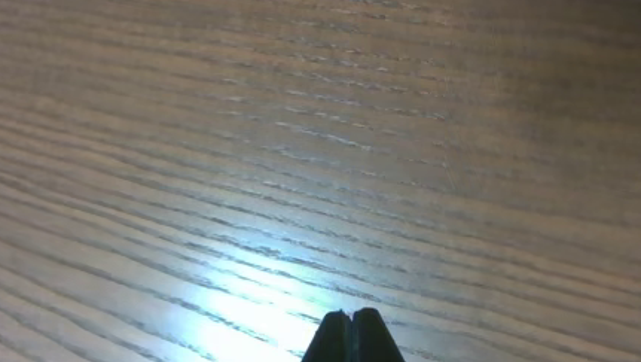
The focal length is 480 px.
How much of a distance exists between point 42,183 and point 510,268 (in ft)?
0.632

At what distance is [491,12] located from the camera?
0.496ft

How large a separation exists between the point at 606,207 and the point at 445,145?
55 mm

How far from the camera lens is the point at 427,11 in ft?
0.514

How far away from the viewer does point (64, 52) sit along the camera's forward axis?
7.81 inches

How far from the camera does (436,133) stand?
0.162 metres

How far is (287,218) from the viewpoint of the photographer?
7.19 inches

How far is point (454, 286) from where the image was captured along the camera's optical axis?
6.64 inches

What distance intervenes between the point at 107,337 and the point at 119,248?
4.2 cm

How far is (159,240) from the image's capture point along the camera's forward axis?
20.0cm

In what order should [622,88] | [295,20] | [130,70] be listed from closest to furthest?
[622,88], [295,20], [130,70]

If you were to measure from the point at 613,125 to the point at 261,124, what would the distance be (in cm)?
11.9

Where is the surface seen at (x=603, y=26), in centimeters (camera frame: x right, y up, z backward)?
(8.7, 4.8, -14.3)

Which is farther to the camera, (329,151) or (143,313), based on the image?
(143,313)

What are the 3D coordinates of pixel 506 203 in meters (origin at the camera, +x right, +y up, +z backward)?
(0.063, -0.008, -0.159)

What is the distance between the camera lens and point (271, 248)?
186 millimetres

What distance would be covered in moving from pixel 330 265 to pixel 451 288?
44 mm

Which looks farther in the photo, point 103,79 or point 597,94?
point 103,79

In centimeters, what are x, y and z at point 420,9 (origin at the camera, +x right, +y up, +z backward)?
(3.3, 5.7, -15.7)

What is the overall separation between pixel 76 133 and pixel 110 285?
6.5 centimetres

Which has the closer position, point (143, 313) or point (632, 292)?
point (632, 292)

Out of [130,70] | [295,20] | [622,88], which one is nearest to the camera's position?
[622,88]

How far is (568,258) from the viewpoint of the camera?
0.513ft
